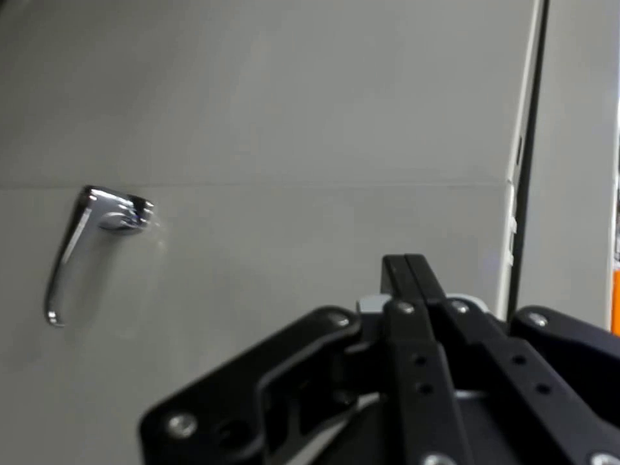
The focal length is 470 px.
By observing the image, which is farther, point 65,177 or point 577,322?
point 65,177

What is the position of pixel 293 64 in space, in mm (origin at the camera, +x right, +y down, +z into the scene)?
(-14, -148, 418)

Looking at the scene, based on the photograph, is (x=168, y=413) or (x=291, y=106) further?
(x=291, y=106)

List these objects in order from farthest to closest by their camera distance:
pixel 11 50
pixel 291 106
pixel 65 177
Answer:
pixel 11 50, pixel 65 177, pixel 291 106

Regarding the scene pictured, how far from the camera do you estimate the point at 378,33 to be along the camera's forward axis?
37.8 cm

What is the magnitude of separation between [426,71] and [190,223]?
225mm

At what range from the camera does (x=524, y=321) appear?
118 mm

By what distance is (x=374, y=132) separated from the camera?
1.092 ft

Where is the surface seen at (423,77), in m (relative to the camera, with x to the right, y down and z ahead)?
(0.080, -0.109, 0.331)

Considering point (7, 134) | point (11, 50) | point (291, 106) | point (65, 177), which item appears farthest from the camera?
point (11, 50)

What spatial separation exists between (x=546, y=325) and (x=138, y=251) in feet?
1.254

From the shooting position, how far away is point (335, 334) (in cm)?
11.4

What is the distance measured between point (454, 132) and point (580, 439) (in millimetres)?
249

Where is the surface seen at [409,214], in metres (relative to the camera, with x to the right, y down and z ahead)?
(0.063, -0.011, 0.298)

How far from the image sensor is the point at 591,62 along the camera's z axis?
0.971 feet

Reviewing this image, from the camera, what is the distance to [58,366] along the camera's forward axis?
0.440 meters

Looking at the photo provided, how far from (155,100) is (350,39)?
242 mm

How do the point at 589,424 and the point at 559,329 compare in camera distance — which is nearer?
the point at 589,424

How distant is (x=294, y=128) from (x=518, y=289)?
209mm

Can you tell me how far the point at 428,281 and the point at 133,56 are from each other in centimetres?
57.8

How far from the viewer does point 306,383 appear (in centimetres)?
11.4

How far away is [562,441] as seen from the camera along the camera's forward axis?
0.072 m

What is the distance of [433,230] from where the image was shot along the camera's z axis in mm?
286
